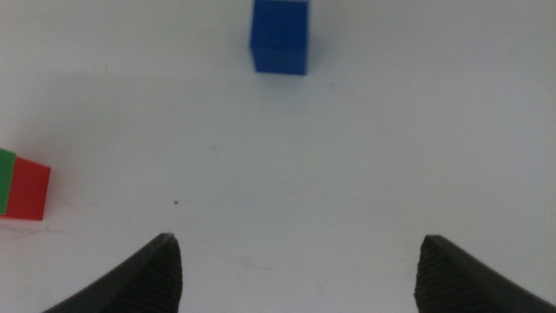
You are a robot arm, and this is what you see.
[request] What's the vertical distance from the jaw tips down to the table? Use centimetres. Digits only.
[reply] 22
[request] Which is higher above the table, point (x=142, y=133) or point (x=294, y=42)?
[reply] point (x=294, y=42)
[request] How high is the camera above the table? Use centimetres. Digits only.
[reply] 34
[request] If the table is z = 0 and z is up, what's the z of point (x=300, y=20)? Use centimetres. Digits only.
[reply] 6
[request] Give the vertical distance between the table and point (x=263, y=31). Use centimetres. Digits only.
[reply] 6
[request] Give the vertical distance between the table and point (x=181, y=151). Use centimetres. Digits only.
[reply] 0
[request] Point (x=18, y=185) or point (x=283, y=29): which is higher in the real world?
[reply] point (x=283, y=29)
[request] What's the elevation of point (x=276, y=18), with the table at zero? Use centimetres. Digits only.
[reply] 6
